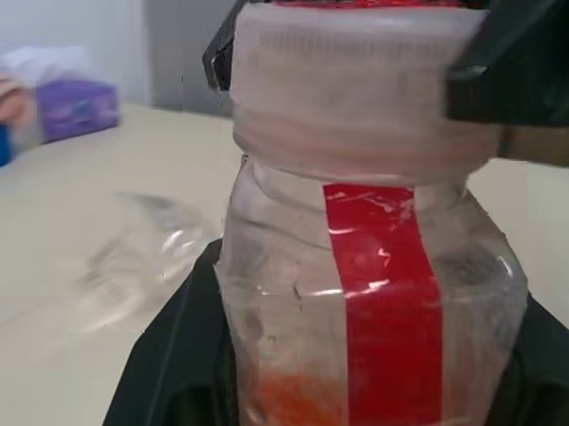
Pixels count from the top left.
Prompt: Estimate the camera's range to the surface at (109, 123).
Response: approx. 0.696 m

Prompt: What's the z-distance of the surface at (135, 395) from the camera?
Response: approx. 0.059 m

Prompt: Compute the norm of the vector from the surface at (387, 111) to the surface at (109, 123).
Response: approx. 0.705 m

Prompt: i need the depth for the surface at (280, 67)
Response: approx. 0.058 m

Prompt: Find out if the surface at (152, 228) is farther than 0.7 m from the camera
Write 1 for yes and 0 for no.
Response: 0

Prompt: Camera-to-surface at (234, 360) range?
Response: approx. 0.064 m

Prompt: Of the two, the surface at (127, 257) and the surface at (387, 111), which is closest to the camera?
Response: the surface at (387, 111)

